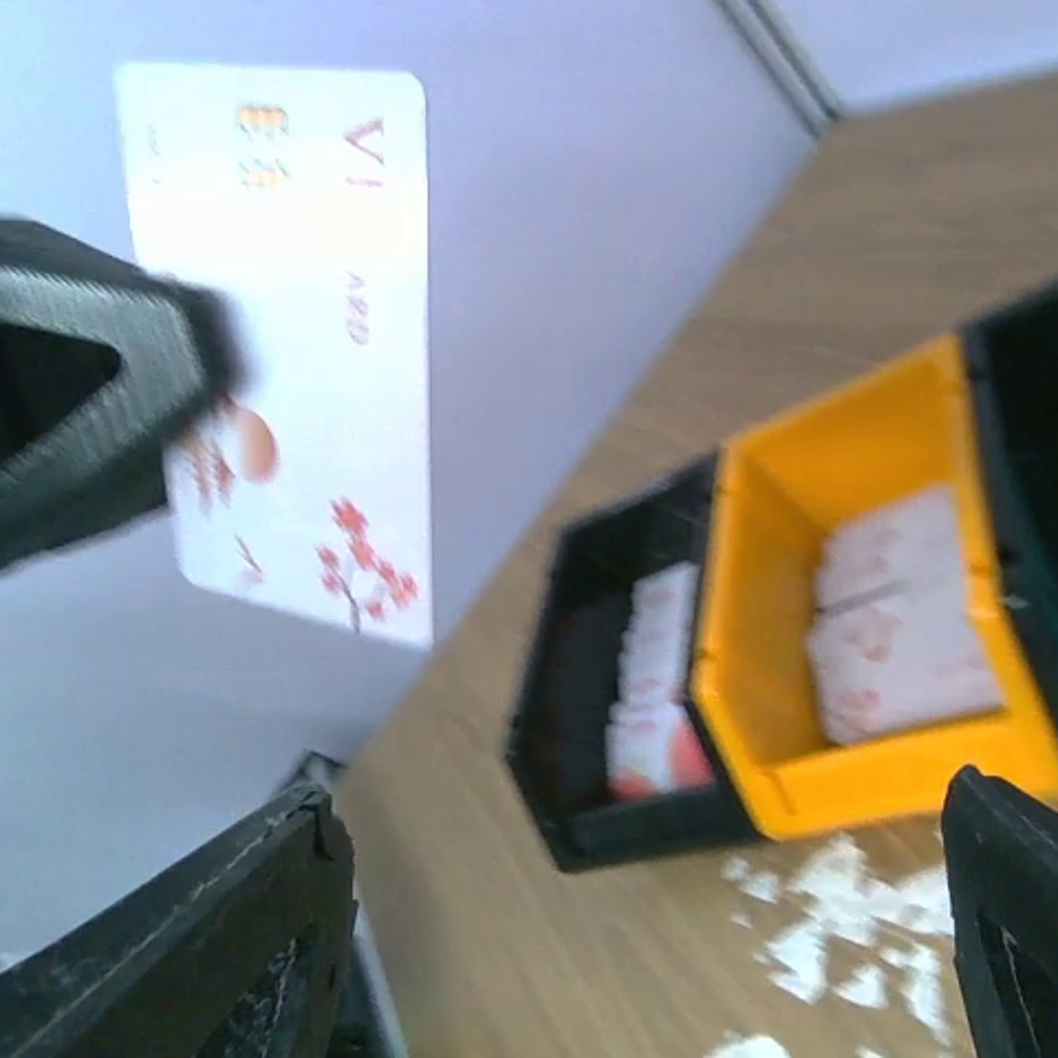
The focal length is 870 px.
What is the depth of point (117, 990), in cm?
5.7
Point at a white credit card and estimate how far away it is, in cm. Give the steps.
Location: (276, 181)
Edges: (271, 70), (277, 607)
Span in pixels = √((277 - 271)² + (607 - 70)²) = 537 px
Physical span ≈ 8.3 cm
Depth = focal length · physical span / span in pixels = 870 · 8.3 / 537 = 13.4 cm
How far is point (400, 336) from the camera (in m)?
0.125
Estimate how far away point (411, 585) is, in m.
0.138
